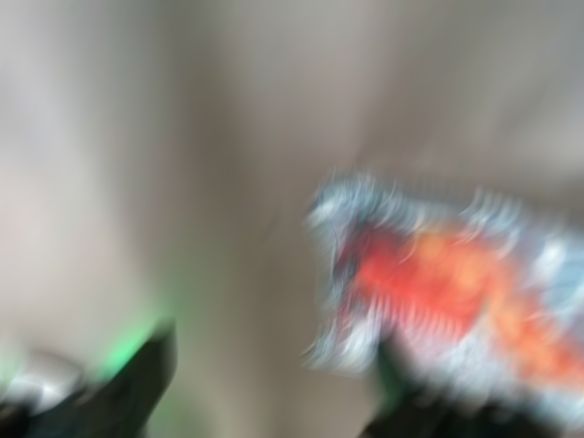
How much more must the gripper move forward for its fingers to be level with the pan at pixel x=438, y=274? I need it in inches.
3.6 inches more.
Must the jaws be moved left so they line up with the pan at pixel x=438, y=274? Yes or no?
No.
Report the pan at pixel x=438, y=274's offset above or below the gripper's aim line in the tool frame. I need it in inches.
Looks like 0.2 inches up.
